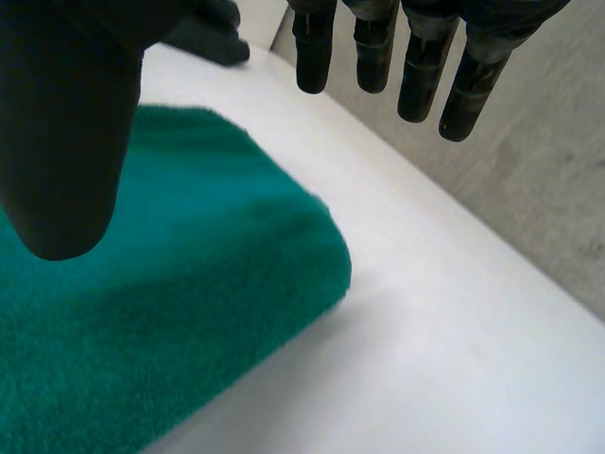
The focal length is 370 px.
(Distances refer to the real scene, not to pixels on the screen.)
How far is point column 278, row 76 located from point column 479, row 378?
631mm
How far is point column 576, row 98 located from point column 354, row 65?
401mm
How far is point column 498, row 396 located from point column 512, row 402?
14mm
How much farther than point column 512, row 402 is point column 278, row 76 from the camera?
452mm
